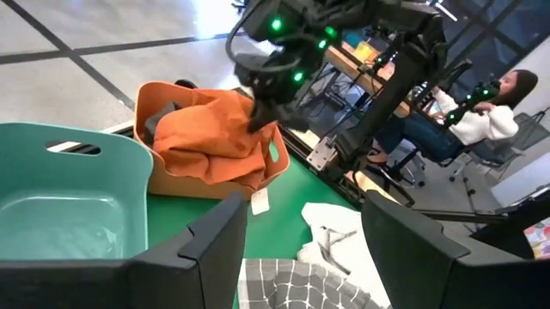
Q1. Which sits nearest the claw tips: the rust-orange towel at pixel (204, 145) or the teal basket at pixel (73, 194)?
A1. rust-orange towel

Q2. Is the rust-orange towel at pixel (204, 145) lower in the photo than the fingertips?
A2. no

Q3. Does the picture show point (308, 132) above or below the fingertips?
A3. above

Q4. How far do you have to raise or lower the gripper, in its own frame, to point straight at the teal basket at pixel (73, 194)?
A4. down: 13.7 cm

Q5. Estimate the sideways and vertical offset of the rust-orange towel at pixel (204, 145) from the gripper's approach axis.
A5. left: 13.1 cm; down: 8.3 cm

